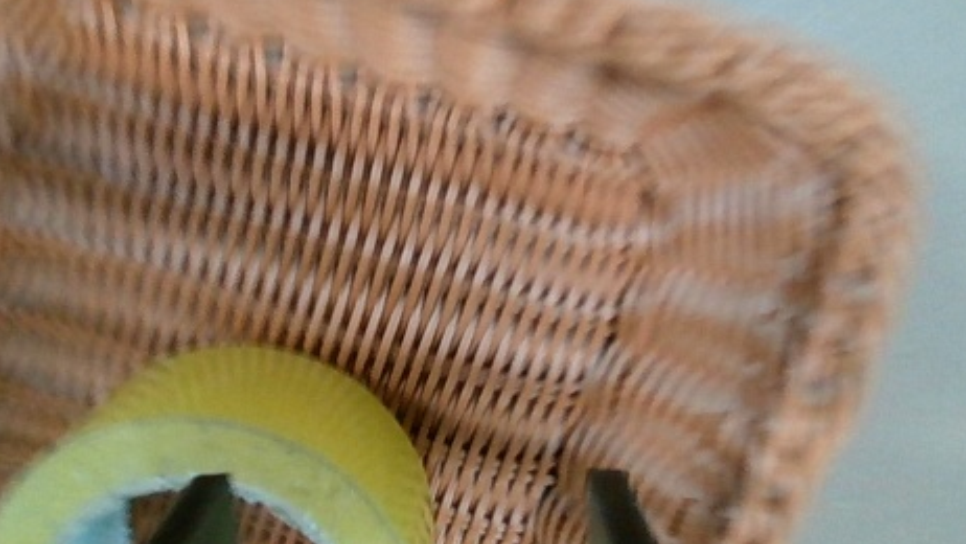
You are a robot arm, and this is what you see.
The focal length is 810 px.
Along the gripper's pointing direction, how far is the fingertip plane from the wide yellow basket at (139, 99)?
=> 2.5 in
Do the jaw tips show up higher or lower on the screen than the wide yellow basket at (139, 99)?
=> lower
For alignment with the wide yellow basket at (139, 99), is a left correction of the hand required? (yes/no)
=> yes
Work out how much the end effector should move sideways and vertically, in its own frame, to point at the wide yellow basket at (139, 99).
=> left by 3.0 in, up by 3.2 in
